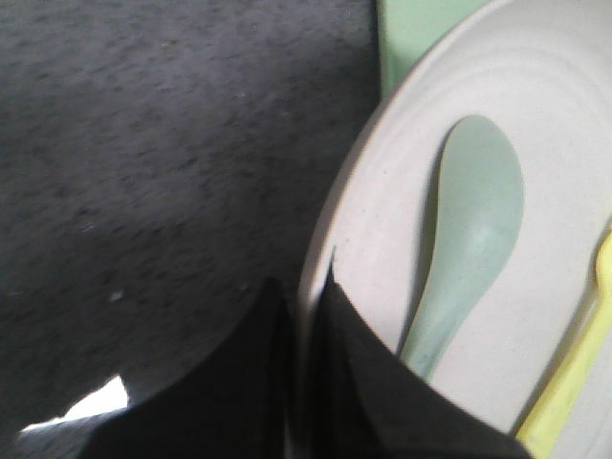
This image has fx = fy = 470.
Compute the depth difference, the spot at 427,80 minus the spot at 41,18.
-3.1 centimetres, approximately.
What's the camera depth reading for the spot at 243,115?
Depth: 21.8 centimetres.
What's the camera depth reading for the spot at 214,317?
I'd say 19.7 centimetres.
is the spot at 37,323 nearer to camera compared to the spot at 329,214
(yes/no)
no
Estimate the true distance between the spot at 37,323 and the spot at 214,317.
Straight line: 6.4 centimetres.
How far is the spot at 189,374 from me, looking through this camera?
I'd estimate 7.4 centimetres.
